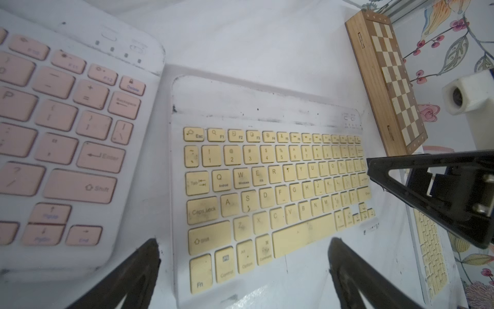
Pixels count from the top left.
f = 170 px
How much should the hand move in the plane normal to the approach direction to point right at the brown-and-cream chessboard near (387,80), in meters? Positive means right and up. [0.24, 0.06]
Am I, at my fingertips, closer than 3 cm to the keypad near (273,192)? no
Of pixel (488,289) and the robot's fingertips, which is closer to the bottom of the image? pixel (488,289)
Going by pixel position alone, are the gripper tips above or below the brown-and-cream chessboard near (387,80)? below
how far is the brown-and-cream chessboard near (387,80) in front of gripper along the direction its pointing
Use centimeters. 24
